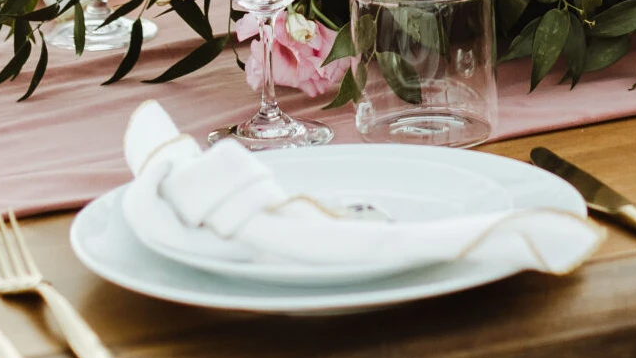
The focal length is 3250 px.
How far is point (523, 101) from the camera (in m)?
2.030
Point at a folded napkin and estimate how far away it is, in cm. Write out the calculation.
Location: (309, 229)
Opposite edges: (129, 186), (586, 258)
Size in pixels = sqrt((586 - 129)^2 + (258 - 186)^2) = 463 px
Physical size: about 24.9 cm
Distance = focal length * physical size / size in pixels = 3250 * 24.9 / 463 = 174.8 cm
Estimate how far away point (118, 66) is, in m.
2.088
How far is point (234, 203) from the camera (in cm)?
174.5
